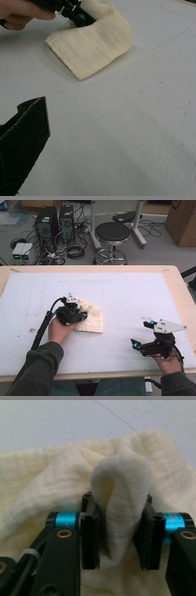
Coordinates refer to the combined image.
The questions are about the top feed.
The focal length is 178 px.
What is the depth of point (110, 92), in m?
0.212
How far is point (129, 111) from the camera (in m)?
0.191
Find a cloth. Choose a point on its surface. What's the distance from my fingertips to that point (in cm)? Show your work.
Where the fingertips would meet: at (121, 108), depth ≈ 11.2 cm
Cloth: at (96, 38), depth ≈ 25.4 cm
Forward = object depth − fingertip depth = 25.4 − 11.2 = 14.2 cm
Right of the fingertips ≈ -2.5 cm
Down from the fingertips ≈ -9.1 cm
Total distance = √(forward² + right² + down²) = √(14.2² + (-2.5)² + (-9.1)²) = 17.0 cm
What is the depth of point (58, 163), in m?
0.152
